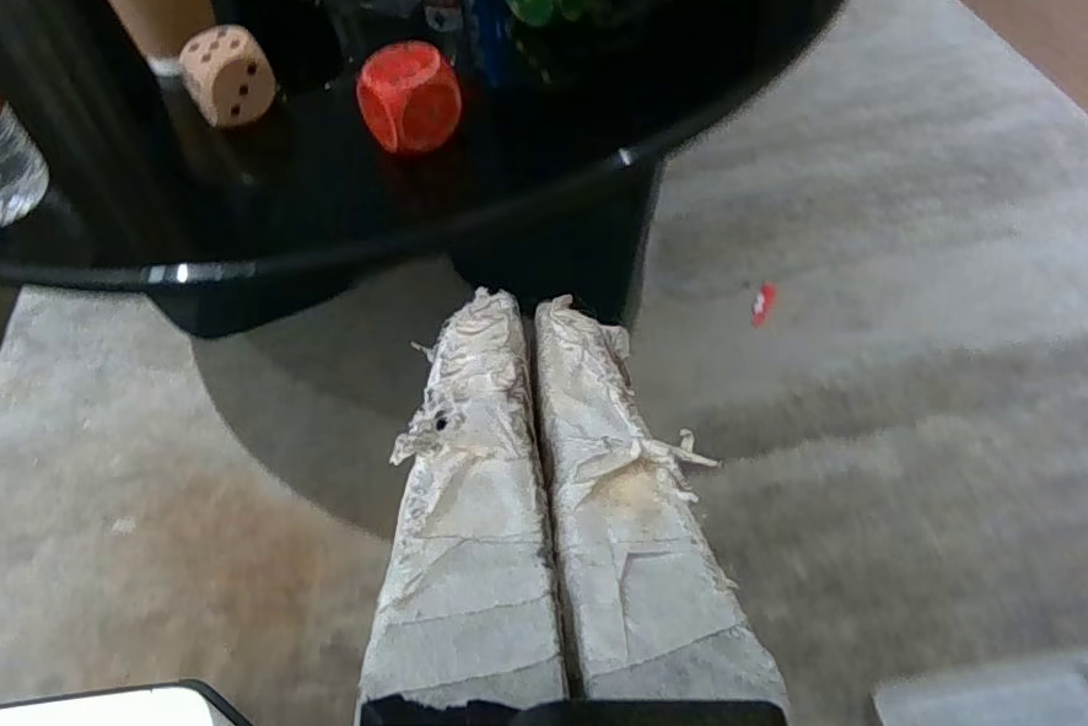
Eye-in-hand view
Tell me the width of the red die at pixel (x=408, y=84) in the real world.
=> about 6.3 cm
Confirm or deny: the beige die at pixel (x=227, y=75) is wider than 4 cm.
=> yes
